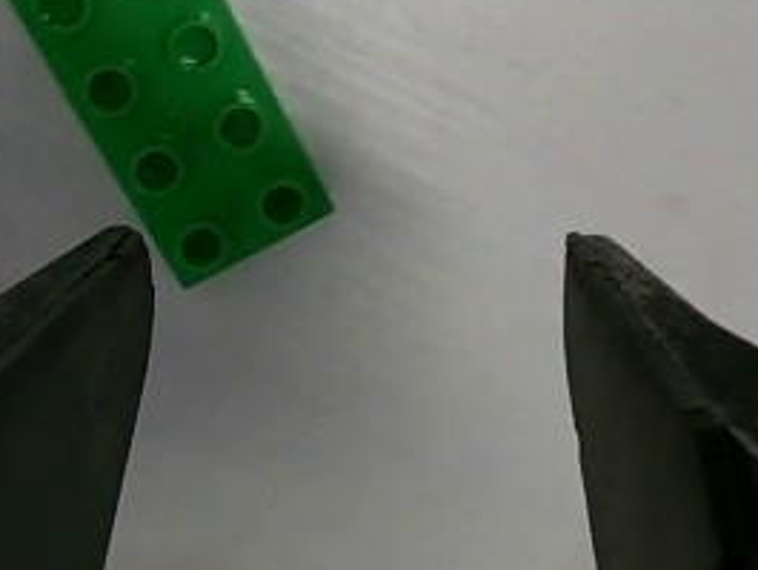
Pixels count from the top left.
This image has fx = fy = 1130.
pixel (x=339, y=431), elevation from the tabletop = 0.0 inches.
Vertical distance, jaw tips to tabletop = 2.5 inches.
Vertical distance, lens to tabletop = 7.9 inches.
